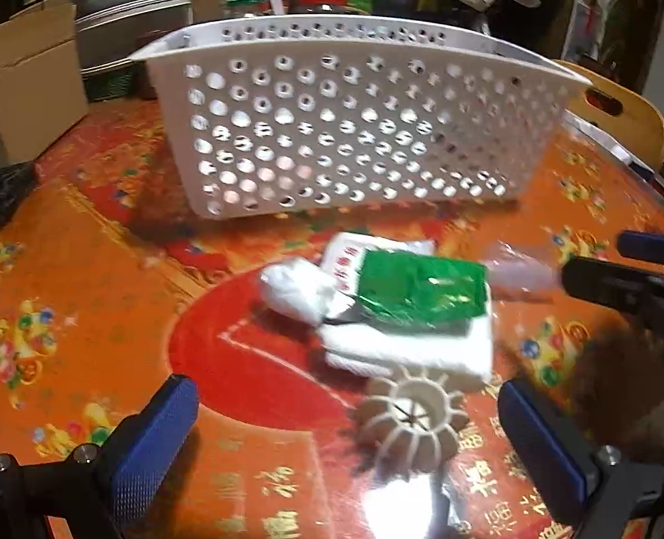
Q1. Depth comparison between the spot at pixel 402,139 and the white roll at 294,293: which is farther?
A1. Probably the spot at pixel 402,139.

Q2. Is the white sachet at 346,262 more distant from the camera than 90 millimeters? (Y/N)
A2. Y.

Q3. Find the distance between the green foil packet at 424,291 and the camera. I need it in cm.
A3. Somewhere near 16.3 centimeters.

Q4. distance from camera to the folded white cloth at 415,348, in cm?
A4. Looks like 14.1 centimeters.

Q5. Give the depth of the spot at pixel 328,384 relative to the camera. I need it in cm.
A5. It's 15.9 centimeters away.

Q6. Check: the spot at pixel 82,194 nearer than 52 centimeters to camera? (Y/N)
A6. Y.

